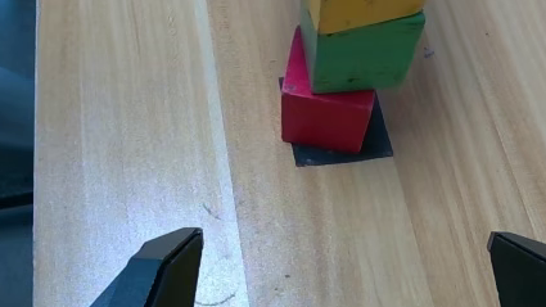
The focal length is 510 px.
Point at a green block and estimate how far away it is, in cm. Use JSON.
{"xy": [366, 57], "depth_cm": 20.6}
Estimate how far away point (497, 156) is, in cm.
25.8
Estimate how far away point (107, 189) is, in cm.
24.2
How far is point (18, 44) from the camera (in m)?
1.194
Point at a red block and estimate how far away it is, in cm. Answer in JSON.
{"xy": [326, 120], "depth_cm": 23.6}
